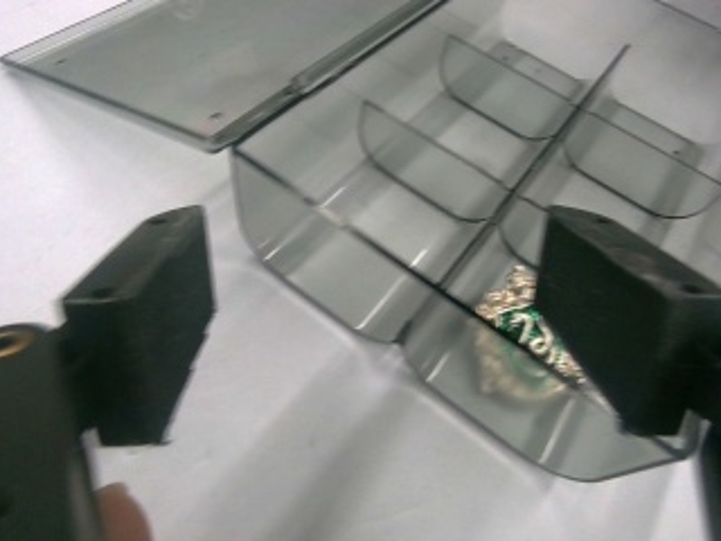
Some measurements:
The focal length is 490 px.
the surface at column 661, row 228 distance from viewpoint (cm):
19.4
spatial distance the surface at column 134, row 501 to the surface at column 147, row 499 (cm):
0.3
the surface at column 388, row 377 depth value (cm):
14.3
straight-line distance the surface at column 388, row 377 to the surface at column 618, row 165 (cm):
13.0
